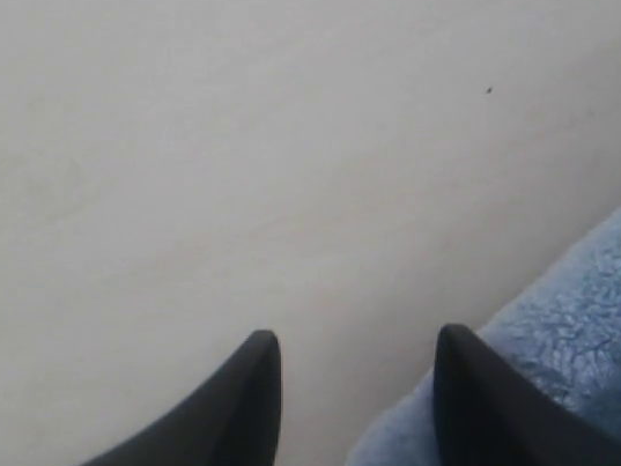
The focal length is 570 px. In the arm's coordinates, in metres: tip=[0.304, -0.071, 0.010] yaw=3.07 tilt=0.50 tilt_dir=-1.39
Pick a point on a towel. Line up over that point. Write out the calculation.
Towel: pixel (620, 332)
Going straight down, the gripper lands at: (375, 383)
Gap right in the image ≈ 0.051 m
Gap up in the image ≈ 0.013 m
Image right, in the arm's axes = (cos(yaw), sin(yaw)) = (cos(3.07), sin(3.07)) = (-0.997, 0.072)
Image up, in the arm's axes = (-sin(yaw), cos(yaw)) = (-0.072, -0.997)
Move = gap right * image right + gap up * image up = 0.051 * (-0.997, 0.072) + 0.013 * (-0.072, -0.997) = (-0.052, -0.009) m
New position = tip + move = (0.304, -0.071) + (-0.052, -0.009) = (0.252, -0.080) m
Length of the move = sqrt((-0.052)^2 + (-0.009)^2) = 0.053 m
Lined up before moving (within 0.02 m)? 0.053 >= 0.02, so no
